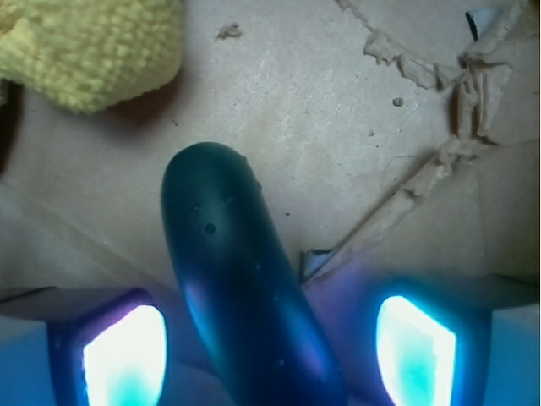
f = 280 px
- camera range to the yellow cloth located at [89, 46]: 4.2 centimeters
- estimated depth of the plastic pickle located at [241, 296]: 5.2 centimeters
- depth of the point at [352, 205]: 7.3 centimeters
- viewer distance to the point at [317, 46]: 7.0 centimeters
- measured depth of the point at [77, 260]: 7.7 centimeters
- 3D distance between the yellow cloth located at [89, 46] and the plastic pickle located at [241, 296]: 5.0 centimeters
